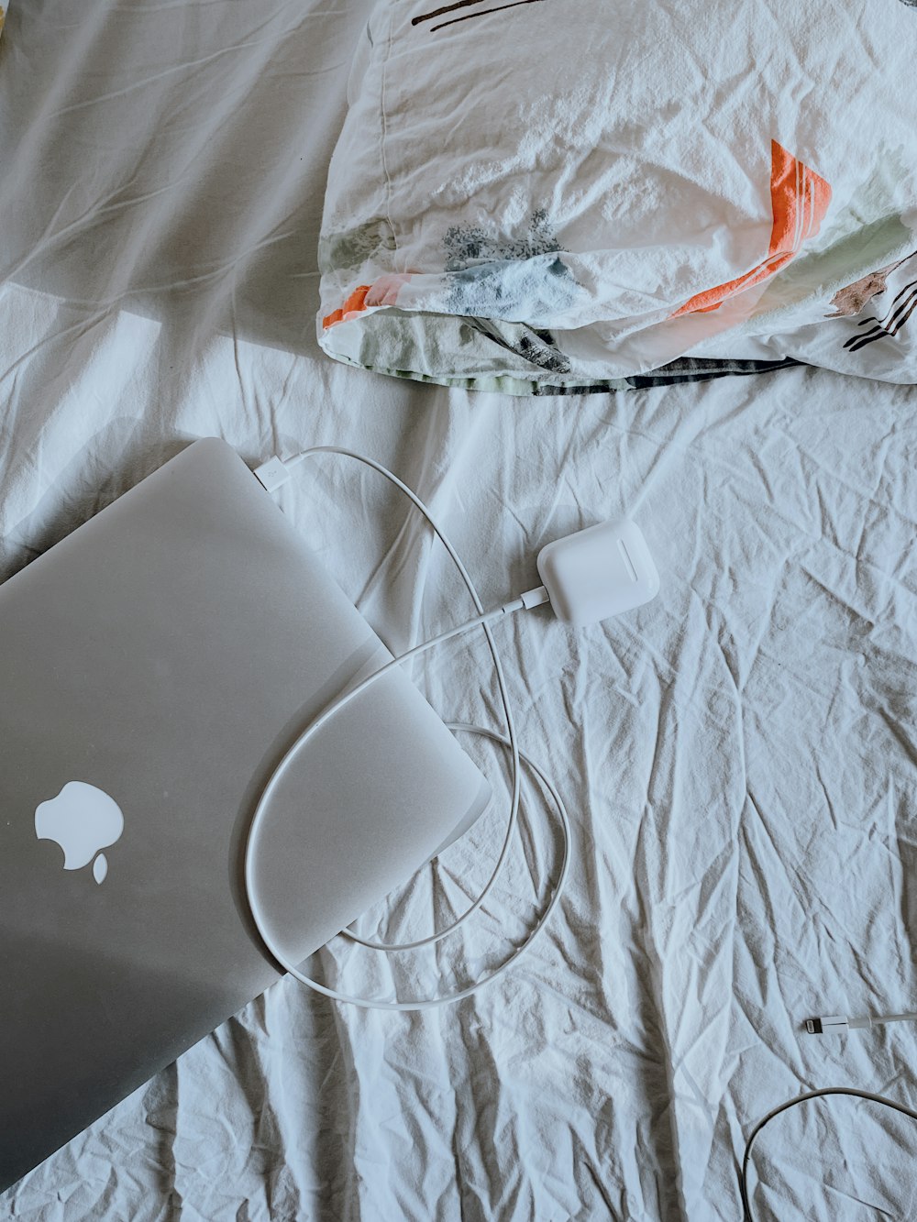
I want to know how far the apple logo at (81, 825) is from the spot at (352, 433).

around 26.9 cm

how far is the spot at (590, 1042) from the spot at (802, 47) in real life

around 51.2 cm

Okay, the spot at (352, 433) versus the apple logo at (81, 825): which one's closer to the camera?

the apple logo at (81, 825)

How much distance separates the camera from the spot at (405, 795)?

around 60.1 cm

